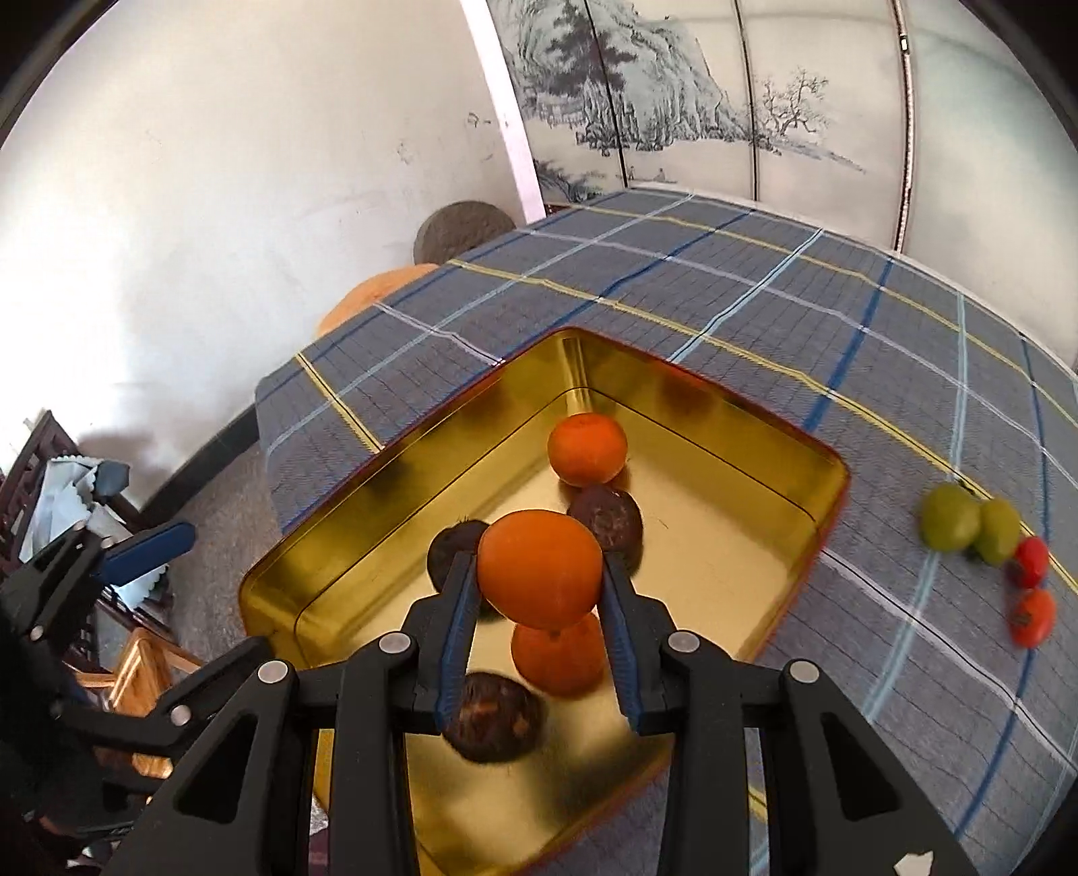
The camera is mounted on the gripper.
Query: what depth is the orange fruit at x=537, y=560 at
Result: 104 millimetres, roughly.
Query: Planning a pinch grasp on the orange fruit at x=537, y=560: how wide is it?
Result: About 34 millimetres across.
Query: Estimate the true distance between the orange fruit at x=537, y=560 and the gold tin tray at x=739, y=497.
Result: That's roughly 132 millimetres.
